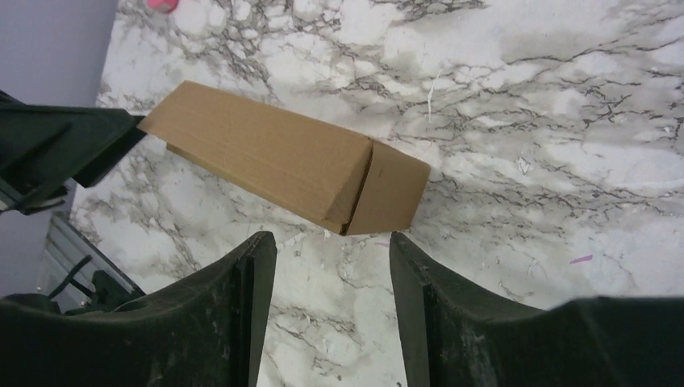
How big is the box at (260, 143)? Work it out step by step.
Real size ≈ 20.8 cm
Endpoints: (163, 100), (414, 212)
Size in the image = √((414 - 163)² + (212 - 100)²) = 275 px
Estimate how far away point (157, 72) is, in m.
0.457
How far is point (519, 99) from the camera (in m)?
0.229
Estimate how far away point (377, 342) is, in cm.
27.2
